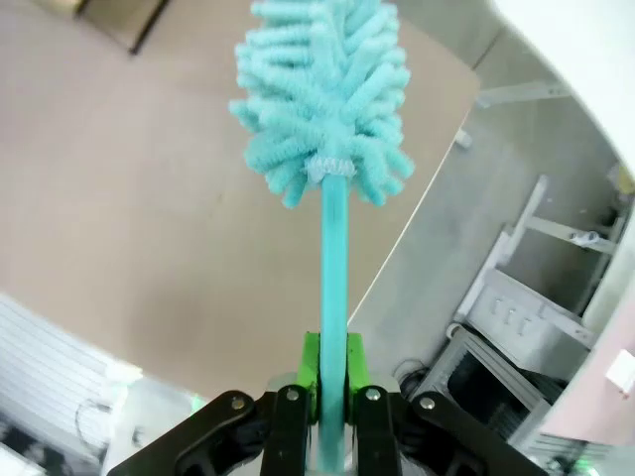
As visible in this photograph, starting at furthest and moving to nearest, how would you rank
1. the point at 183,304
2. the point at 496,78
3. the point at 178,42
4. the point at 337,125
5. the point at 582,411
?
the point at 496,78
the point at 582,411
the point at 183,304
the point at 178,42
the point at 337,125

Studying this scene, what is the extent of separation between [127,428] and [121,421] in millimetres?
23

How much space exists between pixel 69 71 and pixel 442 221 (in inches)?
48.90

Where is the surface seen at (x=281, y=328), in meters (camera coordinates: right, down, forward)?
(-0.037, 0.104, 0.463)

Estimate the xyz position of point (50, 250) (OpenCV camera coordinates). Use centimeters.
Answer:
(-36.9, 0.2, 42.2)

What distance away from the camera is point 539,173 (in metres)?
1.27

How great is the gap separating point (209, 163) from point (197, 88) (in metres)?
0.09

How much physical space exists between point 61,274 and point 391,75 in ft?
1.66

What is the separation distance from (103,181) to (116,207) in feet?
0.12

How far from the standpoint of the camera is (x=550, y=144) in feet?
4.08

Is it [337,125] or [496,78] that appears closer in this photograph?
[337,125]

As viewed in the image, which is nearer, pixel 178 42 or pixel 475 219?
pixel 178 42

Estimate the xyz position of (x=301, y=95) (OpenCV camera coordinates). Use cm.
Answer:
(-0.3, -5.4, 12.0)

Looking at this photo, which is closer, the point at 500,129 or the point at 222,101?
the point at 222,101

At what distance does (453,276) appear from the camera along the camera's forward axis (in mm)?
1351

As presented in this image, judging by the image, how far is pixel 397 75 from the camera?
0.406ft

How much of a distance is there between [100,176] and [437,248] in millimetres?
1188

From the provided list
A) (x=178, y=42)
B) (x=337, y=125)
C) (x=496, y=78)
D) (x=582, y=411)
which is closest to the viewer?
(x=337, y=125)

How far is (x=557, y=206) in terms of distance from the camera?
1.31m

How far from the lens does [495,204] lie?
1288 millimetres

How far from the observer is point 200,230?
426 mm

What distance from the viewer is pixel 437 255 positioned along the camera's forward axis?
1326mm

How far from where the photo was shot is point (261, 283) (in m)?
0.45
